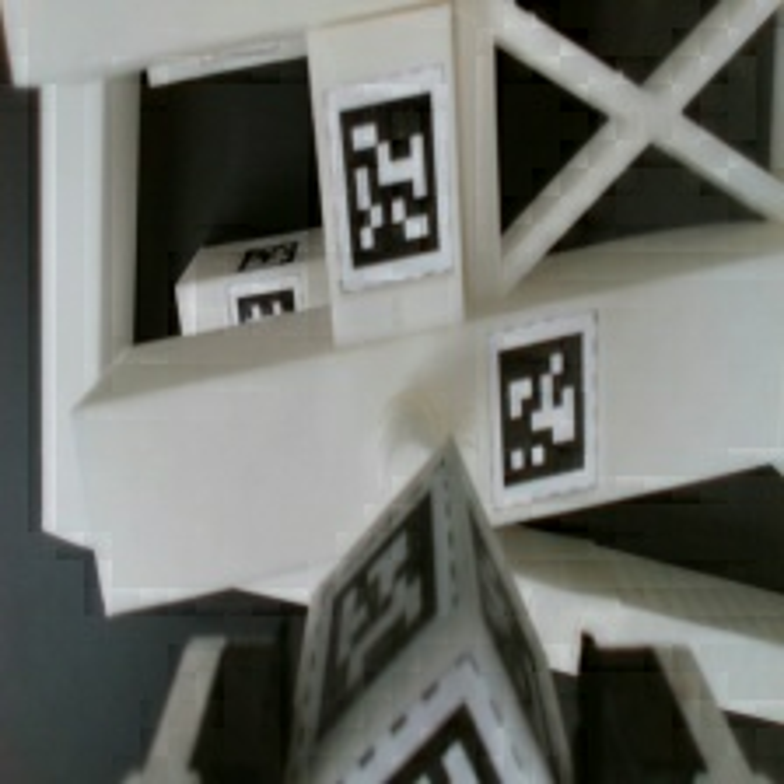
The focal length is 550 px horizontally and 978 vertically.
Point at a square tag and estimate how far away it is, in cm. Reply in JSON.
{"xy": [544, 372], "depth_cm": 12.6}
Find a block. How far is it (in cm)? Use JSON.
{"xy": [236, 285], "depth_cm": 18.4}
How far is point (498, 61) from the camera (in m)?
0.210
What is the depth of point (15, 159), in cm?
20.5
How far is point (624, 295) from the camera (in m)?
0.125
